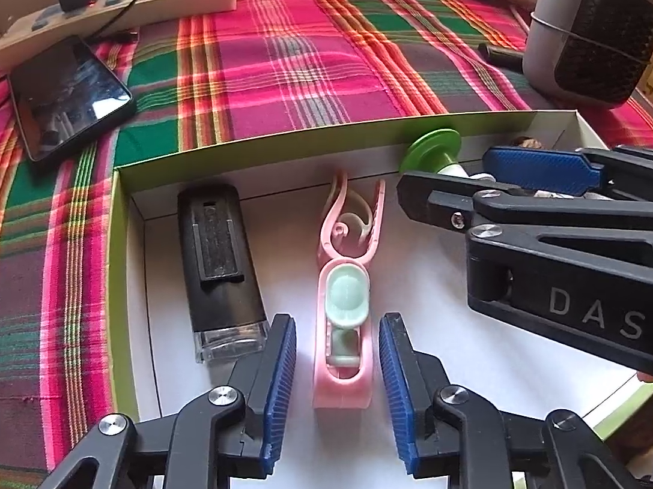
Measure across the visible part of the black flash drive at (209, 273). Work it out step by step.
True size ≈ 2.5 cm
Edge pixels: (183, 277), (254, 267)
Size in the image = sqrt((254 - 183)^2 + (277 - 267)^2) = 72 px
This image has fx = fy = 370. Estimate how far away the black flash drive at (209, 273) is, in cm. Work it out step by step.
Depth = focal length * true size / size in the image = 370 * 2.5 / 72 = 12.8 cm
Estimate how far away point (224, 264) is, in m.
0.120
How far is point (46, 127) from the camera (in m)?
0.167
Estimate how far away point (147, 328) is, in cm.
12.2
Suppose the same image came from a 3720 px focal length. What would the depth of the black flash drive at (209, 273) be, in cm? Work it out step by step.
Depth = focal length * true size / size in the image = 3720 * 2.5 / 72 = 129.2 cm
